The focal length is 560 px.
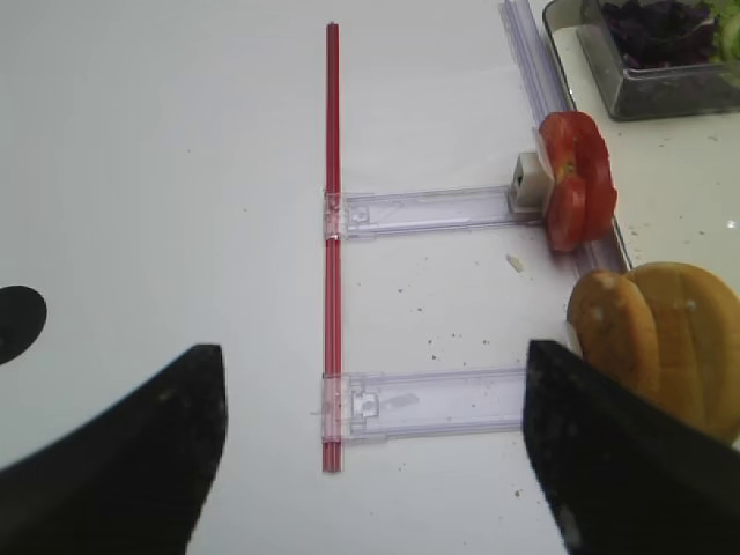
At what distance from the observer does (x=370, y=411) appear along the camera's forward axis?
33.1 cm

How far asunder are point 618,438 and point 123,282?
14.75 inches

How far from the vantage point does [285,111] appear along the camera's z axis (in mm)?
475

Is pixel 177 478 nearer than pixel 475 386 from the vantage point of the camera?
Yes

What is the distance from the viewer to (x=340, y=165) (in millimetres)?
437

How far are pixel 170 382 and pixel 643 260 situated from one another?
345 mm

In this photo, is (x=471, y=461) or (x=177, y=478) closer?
(x=177, y=478)

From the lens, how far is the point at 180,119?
478 mm

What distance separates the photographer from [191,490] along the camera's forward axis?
101mm

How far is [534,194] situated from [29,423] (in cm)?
34.5

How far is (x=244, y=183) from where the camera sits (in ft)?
1.424

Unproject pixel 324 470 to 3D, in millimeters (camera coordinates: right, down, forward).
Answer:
(-26, 121, 315)

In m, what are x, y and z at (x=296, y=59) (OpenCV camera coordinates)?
(-0.067, -0.172, 0.510)

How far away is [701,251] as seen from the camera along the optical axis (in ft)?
1.215

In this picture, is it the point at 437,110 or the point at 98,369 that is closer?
the point at 98,369

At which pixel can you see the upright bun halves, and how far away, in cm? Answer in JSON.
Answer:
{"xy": [665, 341], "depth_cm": 27.1}

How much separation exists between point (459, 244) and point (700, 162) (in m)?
0.186

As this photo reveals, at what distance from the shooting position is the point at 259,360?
0.354 m
